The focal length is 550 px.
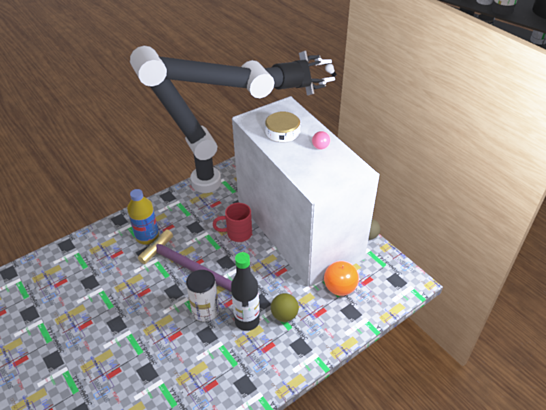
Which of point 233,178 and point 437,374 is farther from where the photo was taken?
point 437,374

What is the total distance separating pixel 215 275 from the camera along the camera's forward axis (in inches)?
53.88

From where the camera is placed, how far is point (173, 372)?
1.213 metres

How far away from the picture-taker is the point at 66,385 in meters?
1.194

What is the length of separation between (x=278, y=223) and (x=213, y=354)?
13.93 inches

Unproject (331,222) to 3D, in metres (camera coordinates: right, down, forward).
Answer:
(0.132, 0.039, 1.244)

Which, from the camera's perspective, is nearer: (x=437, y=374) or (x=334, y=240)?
(x=334, y=240)

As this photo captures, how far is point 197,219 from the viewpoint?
5.054 ft

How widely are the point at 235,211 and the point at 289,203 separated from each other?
0.842 feet

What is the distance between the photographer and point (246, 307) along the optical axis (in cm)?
121.8

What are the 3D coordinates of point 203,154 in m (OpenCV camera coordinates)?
(-0.191, -0.140, 1.517)

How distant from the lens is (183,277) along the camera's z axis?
4.589ft

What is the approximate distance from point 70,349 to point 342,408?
3.414 feet

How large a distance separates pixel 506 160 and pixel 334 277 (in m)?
0.572

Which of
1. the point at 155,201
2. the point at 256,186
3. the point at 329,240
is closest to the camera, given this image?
the point at 329,240

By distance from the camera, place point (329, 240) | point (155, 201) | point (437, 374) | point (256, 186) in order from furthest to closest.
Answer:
point (437, 374) > point (155, 201) > point (256, 186) > point (329, 240)

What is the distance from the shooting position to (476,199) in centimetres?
160.1

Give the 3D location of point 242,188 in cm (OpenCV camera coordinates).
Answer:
(-8.4, -4.4, 151.7)

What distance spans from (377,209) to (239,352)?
96.6 centimetres

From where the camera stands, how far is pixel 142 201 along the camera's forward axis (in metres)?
1.395

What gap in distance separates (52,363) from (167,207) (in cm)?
52.5

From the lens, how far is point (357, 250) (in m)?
1.388

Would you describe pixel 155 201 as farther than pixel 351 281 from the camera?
Yes
